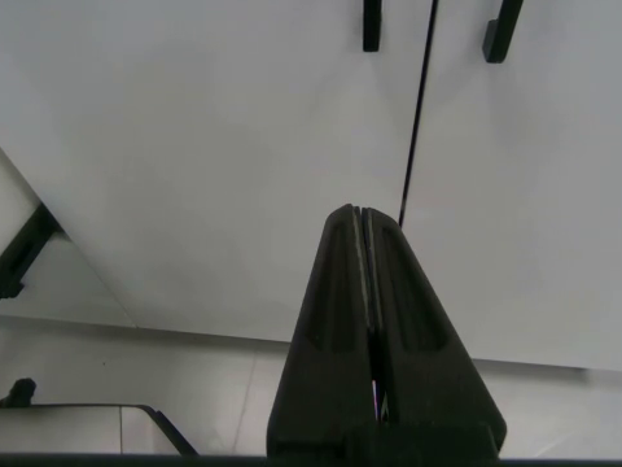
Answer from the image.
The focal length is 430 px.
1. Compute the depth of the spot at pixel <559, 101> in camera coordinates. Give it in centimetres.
31.6cm.
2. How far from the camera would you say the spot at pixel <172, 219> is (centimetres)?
47.8cm.
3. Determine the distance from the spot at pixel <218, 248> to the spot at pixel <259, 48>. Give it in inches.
10.6in.
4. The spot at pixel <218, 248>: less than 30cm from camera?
No.
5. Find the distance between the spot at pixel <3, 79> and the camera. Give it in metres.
0.347m.
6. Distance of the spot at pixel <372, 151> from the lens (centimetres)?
37.4cm.
